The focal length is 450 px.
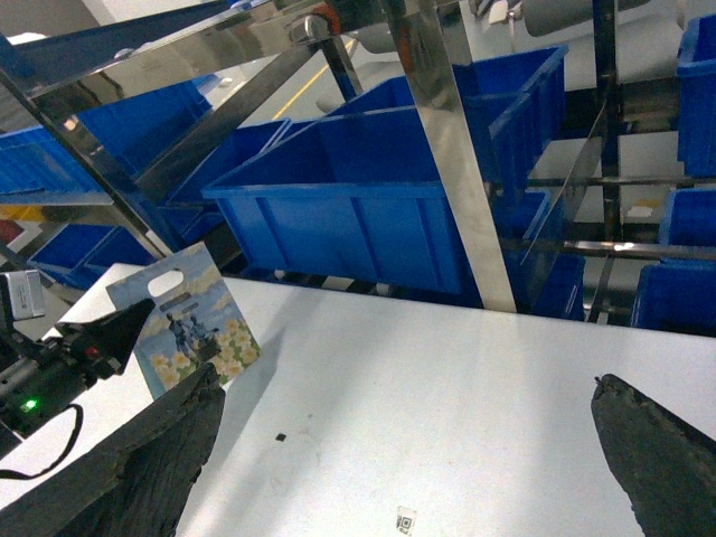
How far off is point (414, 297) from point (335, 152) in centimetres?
45.5

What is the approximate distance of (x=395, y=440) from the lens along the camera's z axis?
44.1cm

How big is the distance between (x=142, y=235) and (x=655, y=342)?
2.709 feet

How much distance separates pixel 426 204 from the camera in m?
0.534

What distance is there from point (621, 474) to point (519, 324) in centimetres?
39.8

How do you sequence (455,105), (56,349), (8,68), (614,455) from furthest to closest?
(8,68) > (56,349) > (455,105) > (614,455)

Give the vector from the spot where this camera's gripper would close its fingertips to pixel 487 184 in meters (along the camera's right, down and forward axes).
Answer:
(0.092, -0.104, 0.273)

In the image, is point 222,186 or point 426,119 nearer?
point 426,119

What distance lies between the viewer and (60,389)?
1.262 ft

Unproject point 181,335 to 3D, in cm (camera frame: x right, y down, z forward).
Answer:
(-21.1, 6.3, 50.7)

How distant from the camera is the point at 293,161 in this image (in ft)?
2.994

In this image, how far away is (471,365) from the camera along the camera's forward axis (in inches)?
18.26

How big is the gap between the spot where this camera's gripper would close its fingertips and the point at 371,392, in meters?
0.403

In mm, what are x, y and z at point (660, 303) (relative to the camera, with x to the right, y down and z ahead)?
(576, 46, 871)

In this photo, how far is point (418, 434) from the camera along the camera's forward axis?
43.6 centimetres

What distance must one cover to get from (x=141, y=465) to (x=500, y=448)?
38.1 cm

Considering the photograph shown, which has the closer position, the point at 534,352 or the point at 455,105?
the point at 455,105

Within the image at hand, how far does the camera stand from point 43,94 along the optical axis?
2.030 feet

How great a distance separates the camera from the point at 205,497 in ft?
1.563

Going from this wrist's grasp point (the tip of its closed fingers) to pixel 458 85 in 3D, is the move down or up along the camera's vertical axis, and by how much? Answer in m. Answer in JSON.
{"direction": "up", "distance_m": 0.160}

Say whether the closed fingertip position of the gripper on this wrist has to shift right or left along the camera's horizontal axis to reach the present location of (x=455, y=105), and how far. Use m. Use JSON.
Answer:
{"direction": "right", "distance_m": 0.055}

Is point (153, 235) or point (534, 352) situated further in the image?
point (153, 235)

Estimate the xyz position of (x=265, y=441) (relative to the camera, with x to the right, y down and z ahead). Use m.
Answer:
(-0.113, 0.181, 0.499)

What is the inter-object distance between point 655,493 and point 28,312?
17.82 inches

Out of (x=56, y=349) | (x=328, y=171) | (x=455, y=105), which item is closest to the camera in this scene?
(x=455, y=105)

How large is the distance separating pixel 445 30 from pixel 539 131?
0.611m

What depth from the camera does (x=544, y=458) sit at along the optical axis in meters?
0.377
